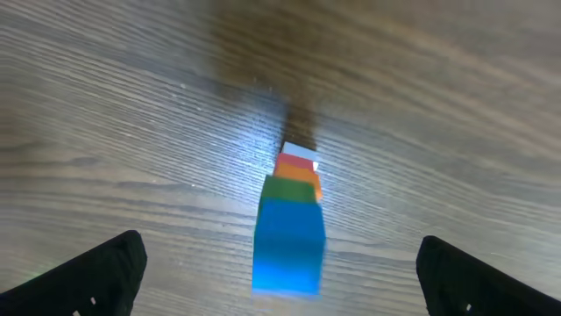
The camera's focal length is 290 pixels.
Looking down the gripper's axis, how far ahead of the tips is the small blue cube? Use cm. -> 1.2 cm.
